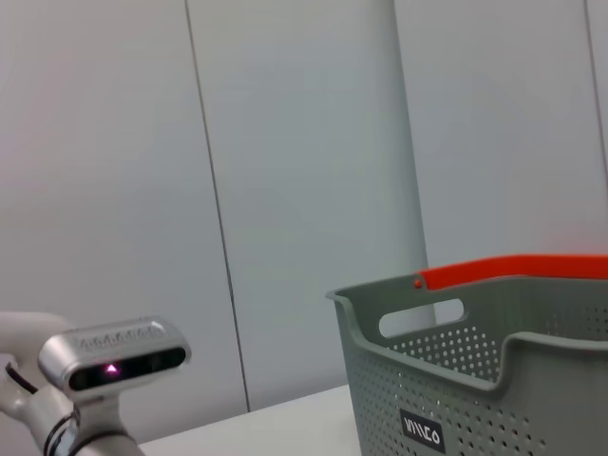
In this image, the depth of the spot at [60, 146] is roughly 0.784 meters.
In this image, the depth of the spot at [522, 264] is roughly 0.651 meters.
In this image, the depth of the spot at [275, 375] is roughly 0.901 meters.
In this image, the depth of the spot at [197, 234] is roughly 0.856 meters.
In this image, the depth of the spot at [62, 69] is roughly 0.782 meters.
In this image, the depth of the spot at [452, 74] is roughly 0.838 meters.
